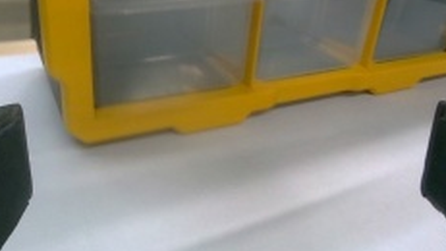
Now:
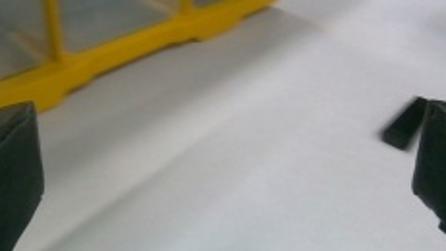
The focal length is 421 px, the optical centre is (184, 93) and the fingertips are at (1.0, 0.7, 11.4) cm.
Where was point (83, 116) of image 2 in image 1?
[261, 137]
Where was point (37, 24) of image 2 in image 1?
[238, 51]
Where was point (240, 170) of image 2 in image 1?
[413, 216]
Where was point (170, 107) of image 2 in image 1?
[343, 146]
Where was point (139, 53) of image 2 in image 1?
[316, 93]
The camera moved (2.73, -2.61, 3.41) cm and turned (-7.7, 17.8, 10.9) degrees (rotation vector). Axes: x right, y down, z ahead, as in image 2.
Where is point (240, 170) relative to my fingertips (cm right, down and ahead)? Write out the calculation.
In image 1: (413, 216)
Lens distortion: small
Corrected for the turn = (413, 216) rotated by (7.7, -17.8, -10.9) degrees = (272, 119)
Disparity in y = 119 - 170 = -51 px
Pixels from centre = 119 - 93 = 26 px
Depth = (focal length * move down - pixels from centre * move ahead) / disparity = (421 * (-2.61) - 26 * 3.41) / (-51) = (-1098.81 - 88.66) / (-51) = -1187.47 / (-51) = 23.3 cm
Right of the camera = (x - centre x) * depth / focal length = (240 - 184) * 23.3 / 421 = 3.1 cm
Down from the camera = (y - centre y) * depth / focal length = (170 - 93) * 23.3 / 421 = 4.3 cm
From the fingertips = (right, down, depth) - fingertips = (3.1, 4.3, 23.3) - (1.0, 0.7, 11.4) = (2.1, 3.6, 11.9) cm
Between the fingers? no
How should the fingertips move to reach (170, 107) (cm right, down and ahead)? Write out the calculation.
In image 1: (343, 146)
Lens distortion: small
Corrected for the turn = (343, 146) rotated by (7.7, -17.8, -10.9) degrees = (207, 71)
Disparity in x = 207 - 170 = 37 px
Pixels from centre = 207 - 184 = 23 px
Depth = (focal length * move right - pixels from centre * move ahead) / disparity = (421 * 2.73 - 23 * 3.41) / 37 = (1149.33 - 78.43) / 37 = 1070.9 / 37 = 28.9 cm
Right of the camera = (x - centre x) * depth / focal length = (170 - 184) * 28.9 / 421 = -1.0 cm
Down from the camera = (y - centre y) * depth / focal length = (107 - 93) * 28.9 / 421 = 1.0 cm
From the fingertips = (right, down, depth) - fingertips = (-1.0, 1.0, 28.9) - (1.0, 0.7, 11.4) = (-2.0, 0.3, 17.5) cm
Between the fingers? no
